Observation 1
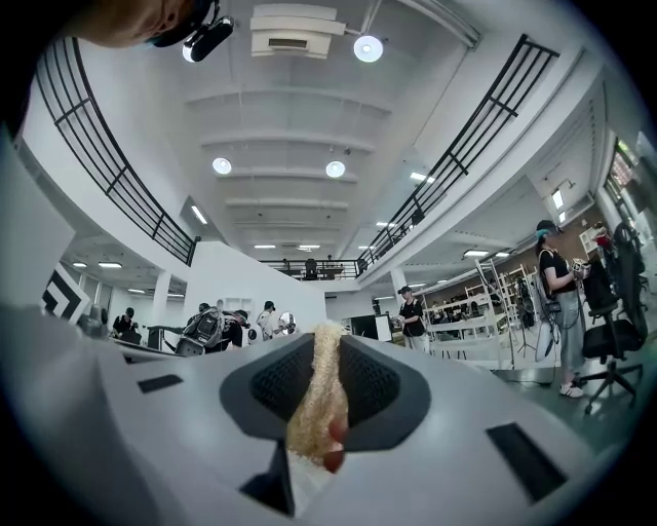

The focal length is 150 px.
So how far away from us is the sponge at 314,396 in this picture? 0.09m
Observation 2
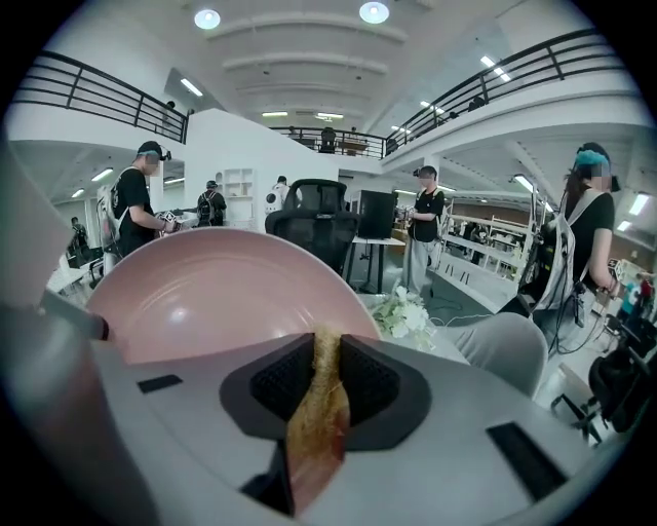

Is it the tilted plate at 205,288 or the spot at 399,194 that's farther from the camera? the spot at 399,194
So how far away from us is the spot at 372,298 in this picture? 0.55m
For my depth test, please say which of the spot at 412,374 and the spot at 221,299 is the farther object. the spot at 221,299
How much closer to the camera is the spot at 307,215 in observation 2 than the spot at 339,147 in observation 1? 3.38m
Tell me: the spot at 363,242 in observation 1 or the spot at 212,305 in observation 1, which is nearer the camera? the spot at 212,305 in observation 1
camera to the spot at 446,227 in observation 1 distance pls 2.31m
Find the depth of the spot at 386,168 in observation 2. 4.26m
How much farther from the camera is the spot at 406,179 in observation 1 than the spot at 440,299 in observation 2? 2.15m
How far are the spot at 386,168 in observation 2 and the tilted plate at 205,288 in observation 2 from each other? 5.37m
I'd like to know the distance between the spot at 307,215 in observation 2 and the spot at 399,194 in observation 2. 5.83m
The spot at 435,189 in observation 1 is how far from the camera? 2.74m
